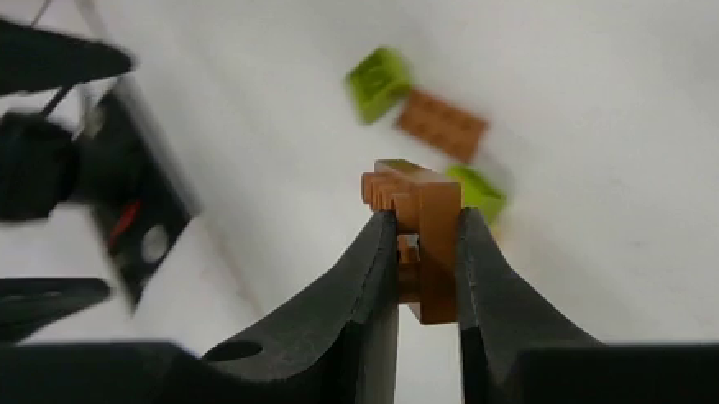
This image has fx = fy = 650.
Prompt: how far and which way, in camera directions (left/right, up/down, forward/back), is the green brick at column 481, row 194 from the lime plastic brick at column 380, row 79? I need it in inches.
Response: Right by 2.6 inches, down by 2.9 inches and back by 2.7 inches.

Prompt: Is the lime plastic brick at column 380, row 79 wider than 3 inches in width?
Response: No.

